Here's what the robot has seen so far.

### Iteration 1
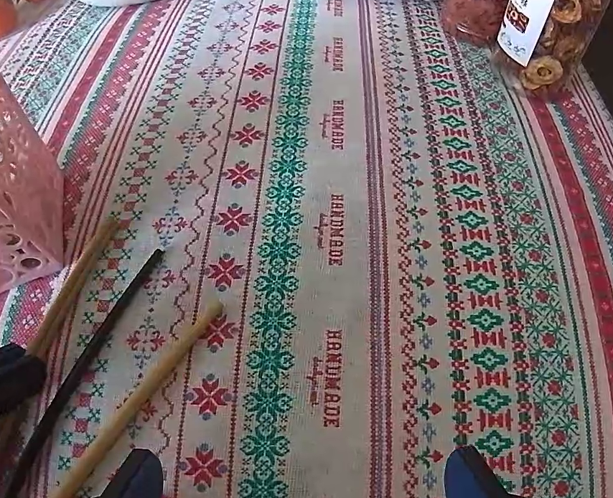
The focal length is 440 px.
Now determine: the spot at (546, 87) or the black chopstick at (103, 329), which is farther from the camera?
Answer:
the spot at (546, 87)
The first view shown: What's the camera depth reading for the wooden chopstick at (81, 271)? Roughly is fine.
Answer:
around 20 cm
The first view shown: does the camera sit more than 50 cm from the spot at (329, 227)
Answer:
no

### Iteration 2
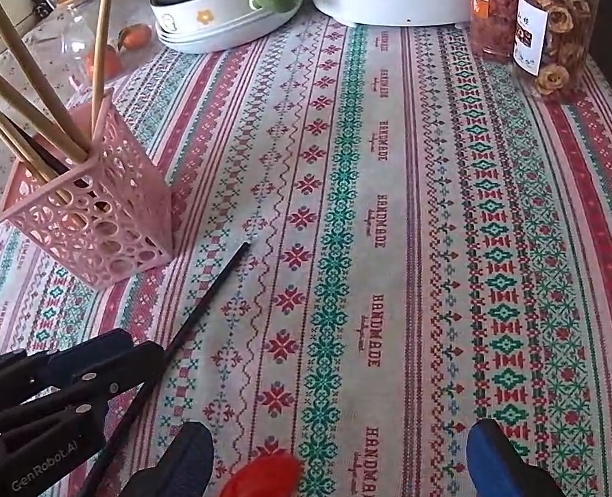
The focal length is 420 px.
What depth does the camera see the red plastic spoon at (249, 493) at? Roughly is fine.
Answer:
around 18 cm
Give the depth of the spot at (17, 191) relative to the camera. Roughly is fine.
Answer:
around 21 cm
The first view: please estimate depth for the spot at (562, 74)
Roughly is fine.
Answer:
around 24 cm
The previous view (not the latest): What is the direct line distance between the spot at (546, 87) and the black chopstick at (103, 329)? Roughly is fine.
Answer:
around 30 cm

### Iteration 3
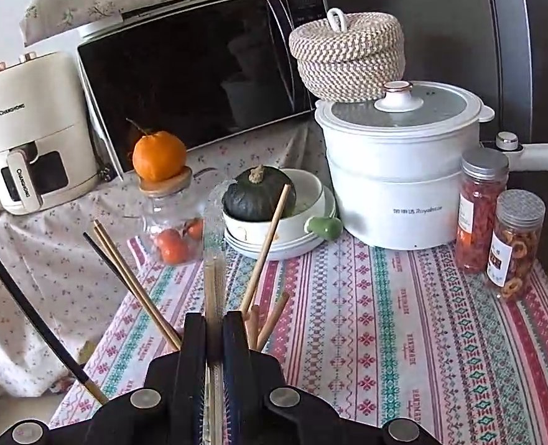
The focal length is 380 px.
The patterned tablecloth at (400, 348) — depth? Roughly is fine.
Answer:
around 38 cm
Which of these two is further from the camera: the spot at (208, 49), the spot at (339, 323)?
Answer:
the spot at (208, 49)
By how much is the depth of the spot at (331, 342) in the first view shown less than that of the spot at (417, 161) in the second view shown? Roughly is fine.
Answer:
9 cm
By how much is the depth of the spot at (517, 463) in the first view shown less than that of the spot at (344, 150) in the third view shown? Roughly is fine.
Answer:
32 cm
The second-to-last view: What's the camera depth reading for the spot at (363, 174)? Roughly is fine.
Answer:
around 28 cm
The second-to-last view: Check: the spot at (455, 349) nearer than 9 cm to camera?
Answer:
no
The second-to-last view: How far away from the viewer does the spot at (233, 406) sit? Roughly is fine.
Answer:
around 21 cm
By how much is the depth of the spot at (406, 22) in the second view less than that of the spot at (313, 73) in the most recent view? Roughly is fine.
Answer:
16 cm
